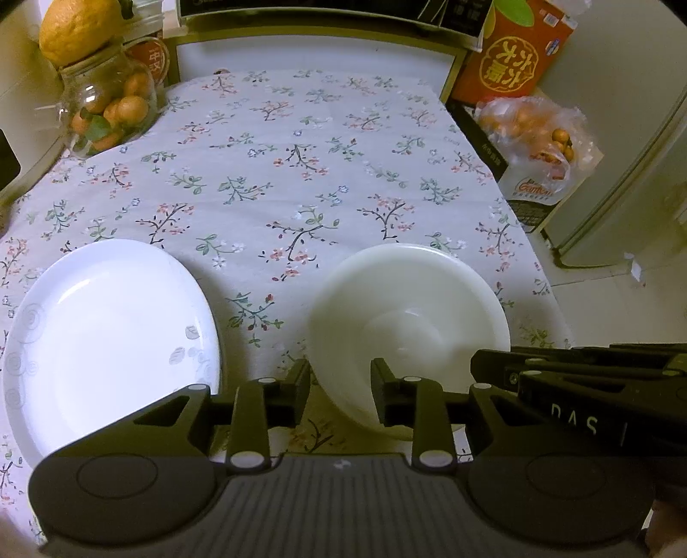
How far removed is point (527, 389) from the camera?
0.091 meters

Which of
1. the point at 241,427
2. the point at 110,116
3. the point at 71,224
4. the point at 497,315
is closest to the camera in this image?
the point at 241,427

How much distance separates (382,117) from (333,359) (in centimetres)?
34.9

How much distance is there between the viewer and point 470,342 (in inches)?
7.15

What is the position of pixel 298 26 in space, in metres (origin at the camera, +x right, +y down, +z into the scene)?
(-0.064, -0.400, 0.357)

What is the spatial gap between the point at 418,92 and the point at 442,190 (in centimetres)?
23.6

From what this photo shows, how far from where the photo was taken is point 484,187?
0.333m

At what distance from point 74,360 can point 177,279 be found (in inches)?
4.09

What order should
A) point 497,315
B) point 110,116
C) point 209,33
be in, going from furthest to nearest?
1. point 209,33
2. point 110,116
3. point 497,315

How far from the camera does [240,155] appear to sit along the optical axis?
29.8 centimetres

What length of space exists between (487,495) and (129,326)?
21.7cm

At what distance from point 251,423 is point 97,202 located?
305 millimetres

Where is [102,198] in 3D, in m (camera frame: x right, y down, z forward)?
(-0.240, -0.093, 0.246)

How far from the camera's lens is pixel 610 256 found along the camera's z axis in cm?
71.1

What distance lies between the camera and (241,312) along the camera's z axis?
0.723 ft

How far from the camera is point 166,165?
0.909ft

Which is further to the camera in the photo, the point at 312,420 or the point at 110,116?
the point at 110,116

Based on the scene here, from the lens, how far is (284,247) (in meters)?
0.253

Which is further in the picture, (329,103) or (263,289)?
(329,103)

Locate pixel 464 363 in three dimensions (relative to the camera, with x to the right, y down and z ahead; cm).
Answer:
(7.6, 4.5, 18.1)

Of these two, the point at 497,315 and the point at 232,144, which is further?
the point at 232,144

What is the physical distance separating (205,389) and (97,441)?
0.041 m

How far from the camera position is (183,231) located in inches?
9.61
